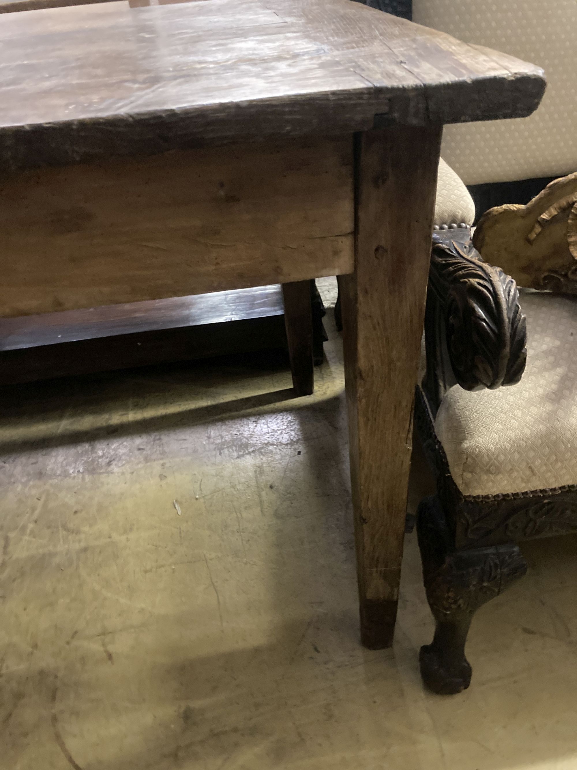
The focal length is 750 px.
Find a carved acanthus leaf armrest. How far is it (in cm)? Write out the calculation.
Location: (470, 320)
Edges: (458, 231), (481, 388)
Size in pixels = sqrt((481 - 458)^2 + (388 - 231)^2) = 159 px
True size: about 19.4 cm
Distance = focal length * true size / size in pixels = 750 * 19.4 / 159 = 91.5 cm
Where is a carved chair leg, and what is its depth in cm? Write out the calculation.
Location: (457, 594)
Edges: (437, 497), (448, 694)
Size in pixels = sqrt((448 - 437)^2 + (694 - 497)^2) = 197 px
True size: about 29.6 cm
Distance = focal length * true size / size in pixels = 750 * 29.6 / 197 = 112.7 cm
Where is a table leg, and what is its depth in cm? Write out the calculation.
Location: (385, 353)
Edges: (370, 646), (401, 126)
Size in pixels = sqrt((401 - 370)^2 + (646 - 126)^2) = 521 px
True size: about 66.9 cm
Distance = focal length * true size / size in pixels = 750 * 66.9 / 521 = 96.3 cm
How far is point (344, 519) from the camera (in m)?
1.65
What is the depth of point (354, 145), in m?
0.83
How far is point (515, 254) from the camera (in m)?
1.19
